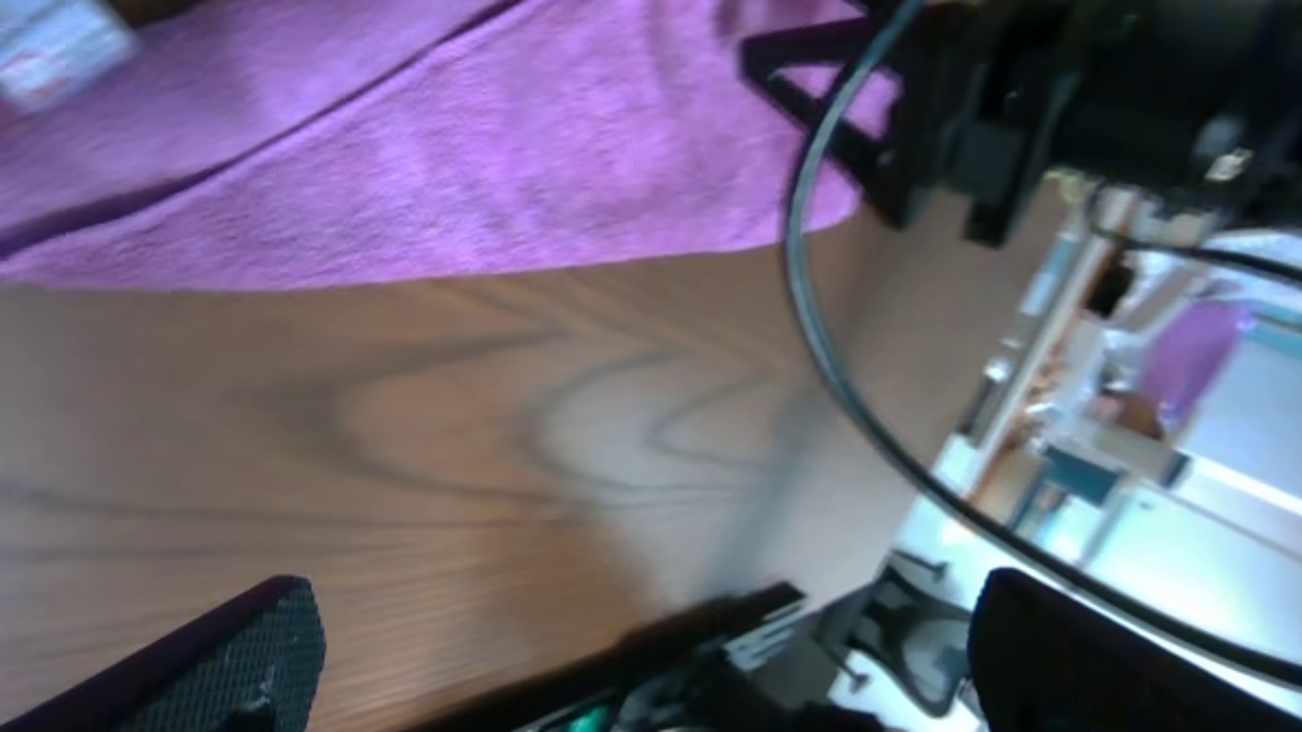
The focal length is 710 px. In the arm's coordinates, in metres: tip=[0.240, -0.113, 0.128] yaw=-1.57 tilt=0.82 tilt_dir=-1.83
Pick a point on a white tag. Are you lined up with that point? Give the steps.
White tag: pixel (20, 16)
Where the gripper would land, going straight down: (217, 251)
Gap right in the picture ≈ -0.020 m
Gap up in the picture ≈ 0.059 m
Picture right, in the arm's axes = (cos(yaw), sin(yaw)) = (cos(-1.57), sin(-1.57)) = (0.001, -1.000)
Picture up, in the arm's axes = (-sin(yaw), cos(yaw)) = (1.000, 0.001)
Move = gap right × picture right + gap up × picture up = -0.020 × (0.001, -1.000) + 0.059 × (1.000, 0.001) = (0.059, 0.020) m
Goal = tip + move = (0.240, -0.113) + (0.059, 0.020) = (0.299, -0.093) m
Length of the move = √(0.059² + 0.020²) = 0.062 m
Lined up (within 0.02 m)? 0.062 ≥ 0.02, so no
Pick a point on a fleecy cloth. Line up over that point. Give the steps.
Fleecy cloth: pixel (395, 121)
Where the gripper would land, going straight down: (217, 251)
Gap right in the picture ≈ 0.052 m
Gap up in the picture ≈ 0.020 m
Picture right, in the arm's axes = (cos(yaw), sin(yaw)) = (cos(-1.57), sin(-1.57)) = (0.001, -1.000)
Picture up, in the arm's axes = (-sin(yaw), cos(yaw)) = (1.000, 0.001)
Move = gap right × picture right + gap up × picture up = 0.052 × (0.001, -1.000) + 0.020 × (1.000, 0.001) = (0.020, -0.052) m
Goal = tip + move = (0.240, -0.113) + (0.020, -0.052) = (0.260, -0.165) m
Length of the move = √(0.020² + (-0.052)²) = 0.056 m
Already lined up (within 0.02 m)? 0.056 ≥ 0.02, so no
